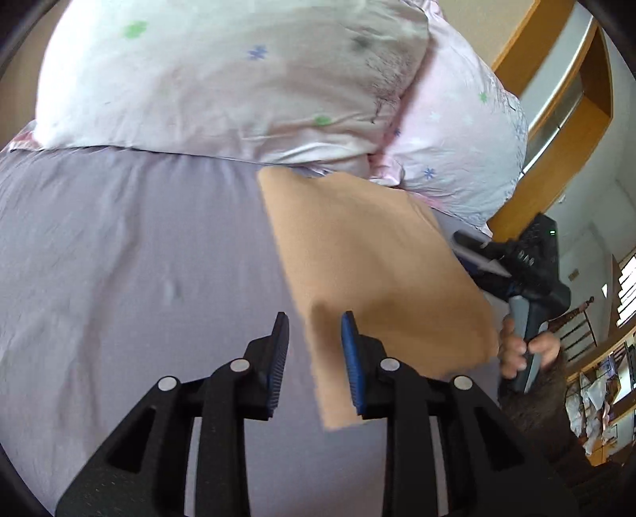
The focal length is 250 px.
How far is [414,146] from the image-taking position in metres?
0.359

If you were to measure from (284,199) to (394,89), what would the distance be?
248mm

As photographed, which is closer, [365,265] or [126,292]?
[126,292]

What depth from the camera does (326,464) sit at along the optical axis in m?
0.116

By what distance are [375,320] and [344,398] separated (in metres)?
0.061

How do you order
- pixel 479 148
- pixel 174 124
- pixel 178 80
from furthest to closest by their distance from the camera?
pixel 479 148, pixel 174 124, pixel 178 80

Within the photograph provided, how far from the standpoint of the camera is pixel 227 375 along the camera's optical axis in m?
0.067

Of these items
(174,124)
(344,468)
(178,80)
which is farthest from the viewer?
(174,124)

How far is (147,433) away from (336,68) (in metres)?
0.332

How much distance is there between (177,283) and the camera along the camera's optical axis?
153mm

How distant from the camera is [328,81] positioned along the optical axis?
23.0cm

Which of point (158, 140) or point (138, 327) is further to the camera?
point (158, 140)

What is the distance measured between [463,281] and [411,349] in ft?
0.392

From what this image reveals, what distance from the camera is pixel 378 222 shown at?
253 mm

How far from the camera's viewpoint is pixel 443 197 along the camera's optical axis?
18.26 inches

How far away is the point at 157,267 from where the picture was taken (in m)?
0.152

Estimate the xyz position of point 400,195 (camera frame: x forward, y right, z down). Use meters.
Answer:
(0.301, 0.110, -0.084)

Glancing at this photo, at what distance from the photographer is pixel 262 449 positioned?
0.110m

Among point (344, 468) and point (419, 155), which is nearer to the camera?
point (344, 468)

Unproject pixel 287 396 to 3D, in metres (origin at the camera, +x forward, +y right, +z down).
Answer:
(0.138, -0.019, 0.087)

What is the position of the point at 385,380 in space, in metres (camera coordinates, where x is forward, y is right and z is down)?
(0.071, 0.023, 0.040)

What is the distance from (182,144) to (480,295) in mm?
379

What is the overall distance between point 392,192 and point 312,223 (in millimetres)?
146
